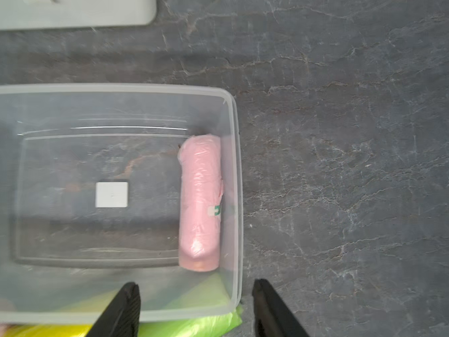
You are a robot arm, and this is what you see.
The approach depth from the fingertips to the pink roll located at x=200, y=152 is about 17 cm.
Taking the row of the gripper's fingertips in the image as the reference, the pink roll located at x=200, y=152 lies above it.
